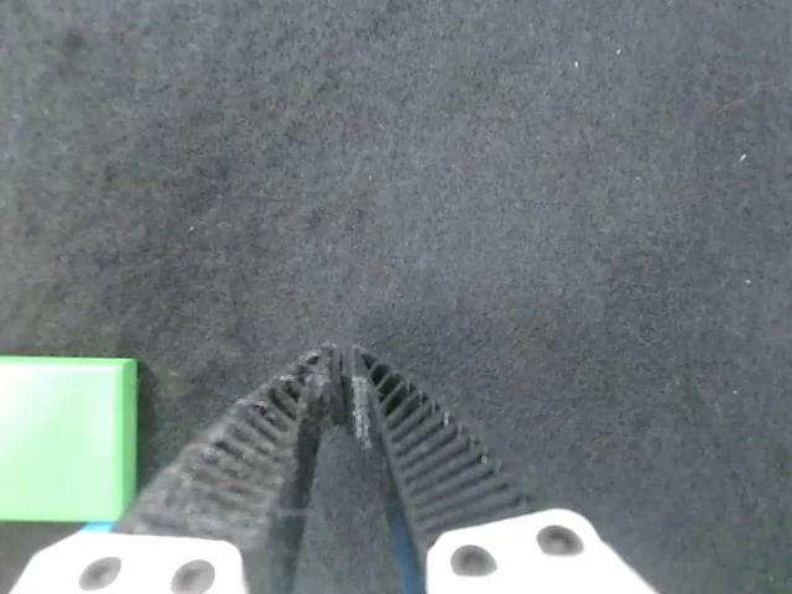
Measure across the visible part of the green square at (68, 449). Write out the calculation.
True size ≈ 3.4 cm
Edge pixels: (68, 358), (68, 520)
Apparent size = 520 − 358 = 162 px
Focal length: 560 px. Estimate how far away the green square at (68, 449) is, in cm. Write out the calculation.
Distance = focal length × true size ÷ apparent size = 560 × 3.4 ÷ 162 = 11.8 cm
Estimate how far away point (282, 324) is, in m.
0.134
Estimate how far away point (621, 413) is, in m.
0.140
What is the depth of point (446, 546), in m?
0.075
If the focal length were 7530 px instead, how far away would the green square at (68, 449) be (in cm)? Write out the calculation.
Distance = focal length × true size ÷ apparent size = 7530 × 3.4 ÷ 162 = 158.0 cm
